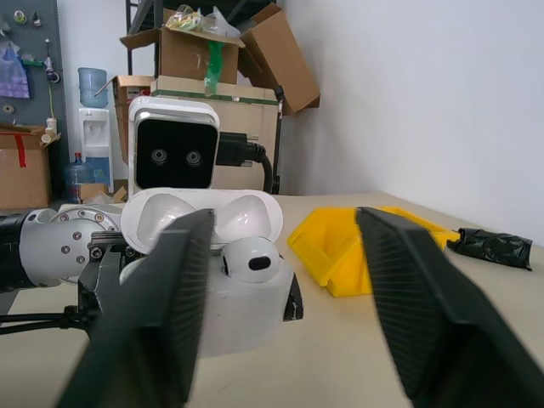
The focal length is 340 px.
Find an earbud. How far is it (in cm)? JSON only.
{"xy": [250, 258], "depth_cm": 10.3}
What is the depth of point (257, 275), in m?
0.10
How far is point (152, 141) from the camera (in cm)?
17.5
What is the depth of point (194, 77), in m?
1.15
